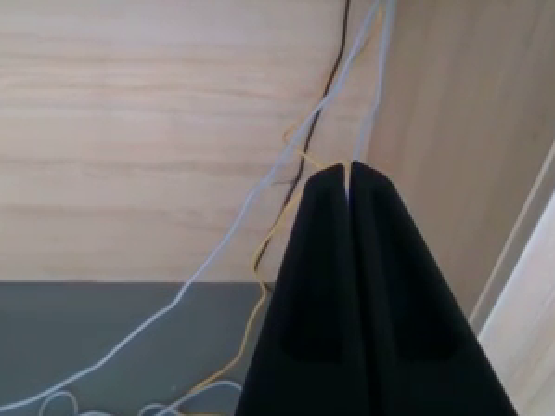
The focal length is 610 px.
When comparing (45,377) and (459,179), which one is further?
(45,377)

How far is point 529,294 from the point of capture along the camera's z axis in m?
0.443

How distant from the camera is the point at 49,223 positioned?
1053 mm

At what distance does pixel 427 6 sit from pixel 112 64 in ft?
1.399

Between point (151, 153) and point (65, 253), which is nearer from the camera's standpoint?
point (151, 153)

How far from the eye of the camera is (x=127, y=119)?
0.899 metres

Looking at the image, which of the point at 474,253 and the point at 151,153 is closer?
the point at 474,253

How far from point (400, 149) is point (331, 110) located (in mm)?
183

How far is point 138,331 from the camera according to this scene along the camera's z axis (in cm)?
109.0

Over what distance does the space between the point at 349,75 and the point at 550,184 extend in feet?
1.594

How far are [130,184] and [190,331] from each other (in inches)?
11.17

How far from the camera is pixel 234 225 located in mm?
1053

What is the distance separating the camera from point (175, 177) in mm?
977

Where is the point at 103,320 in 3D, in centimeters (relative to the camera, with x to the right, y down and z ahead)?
(-30.6, 19.8, 110.5)

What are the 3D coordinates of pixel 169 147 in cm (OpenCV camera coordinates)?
(-16.0, -8.8, 93.3)

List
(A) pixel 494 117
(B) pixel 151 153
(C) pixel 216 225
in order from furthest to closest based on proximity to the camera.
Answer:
(C) pixel 216 225
(B) pixel 151 153
(A) pixel 494 117

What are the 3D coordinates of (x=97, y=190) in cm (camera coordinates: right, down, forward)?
(-28.5, -2.7, 99.9)

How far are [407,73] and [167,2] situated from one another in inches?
12.10

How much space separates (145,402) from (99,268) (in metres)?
0.261

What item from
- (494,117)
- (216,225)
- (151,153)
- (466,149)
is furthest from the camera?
(216,225)

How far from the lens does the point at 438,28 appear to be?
58.6 centimetres

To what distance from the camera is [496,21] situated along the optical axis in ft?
1.493

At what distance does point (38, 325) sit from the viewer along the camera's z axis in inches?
43.20
